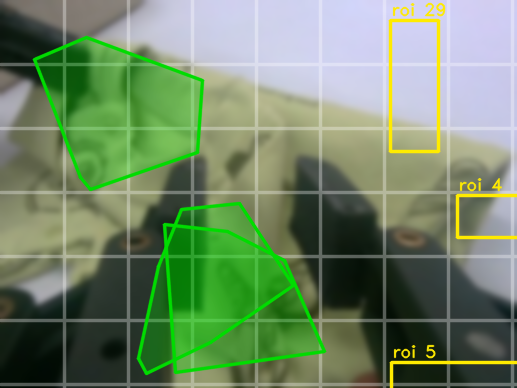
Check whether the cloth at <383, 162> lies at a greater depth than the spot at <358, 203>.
yes
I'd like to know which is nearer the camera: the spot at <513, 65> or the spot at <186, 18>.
the spot at <513, 65>
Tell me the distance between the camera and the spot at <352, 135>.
14.6 cm
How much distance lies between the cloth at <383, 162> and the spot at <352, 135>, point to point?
1.6 cm
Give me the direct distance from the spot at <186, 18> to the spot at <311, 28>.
13.6 cm
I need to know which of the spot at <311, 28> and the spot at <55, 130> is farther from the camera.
the spot at <311, 28>
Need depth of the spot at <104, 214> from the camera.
17.2 cm
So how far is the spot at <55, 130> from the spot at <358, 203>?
17.0 cm
